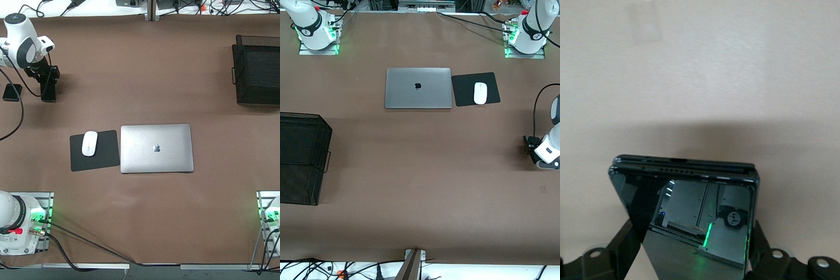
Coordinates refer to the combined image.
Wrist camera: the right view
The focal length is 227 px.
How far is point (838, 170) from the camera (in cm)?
17.9
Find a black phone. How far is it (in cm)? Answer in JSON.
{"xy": [687, 204], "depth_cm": 11.1}
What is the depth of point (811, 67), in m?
0.17
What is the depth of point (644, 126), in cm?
18.2
